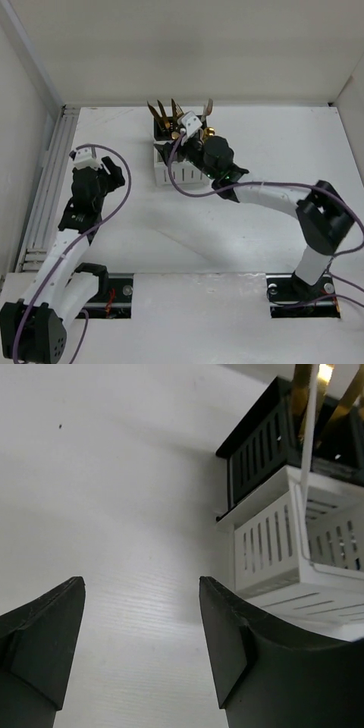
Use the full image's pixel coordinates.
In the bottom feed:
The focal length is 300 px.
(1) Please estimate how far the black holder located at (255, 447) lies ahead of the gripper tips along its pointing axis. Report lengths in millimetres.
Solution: ~215 mm
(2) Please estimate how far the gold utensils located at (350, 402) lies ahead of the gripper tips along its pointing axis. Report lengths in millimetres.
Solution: ~224 mm
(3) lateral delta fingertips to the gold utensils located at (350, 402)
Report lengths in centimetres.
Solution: right 21.0 cm
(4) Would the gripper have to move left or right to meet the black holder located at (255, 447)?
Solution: right
